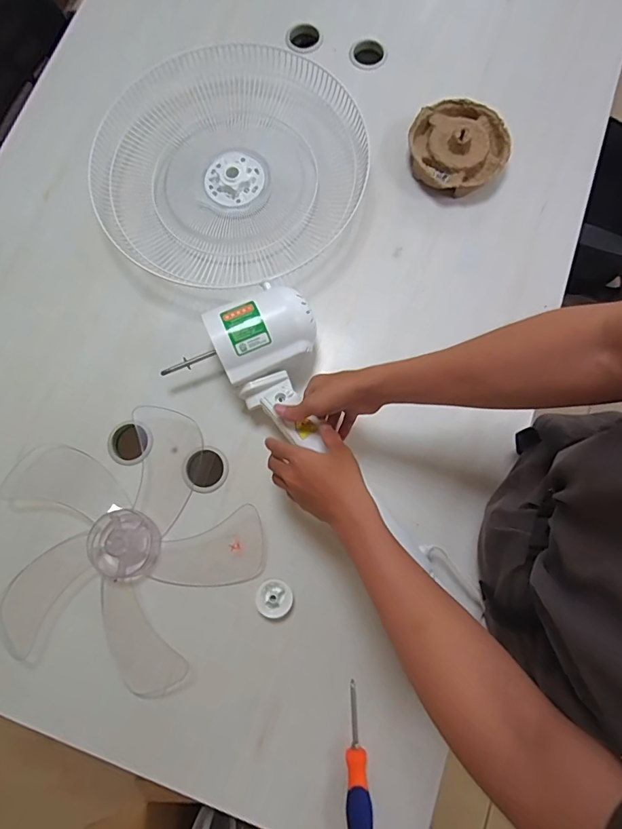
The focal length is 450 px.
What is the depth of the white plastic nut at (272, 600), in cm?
62.1
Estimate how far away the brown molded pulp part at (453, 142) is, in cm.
75.4
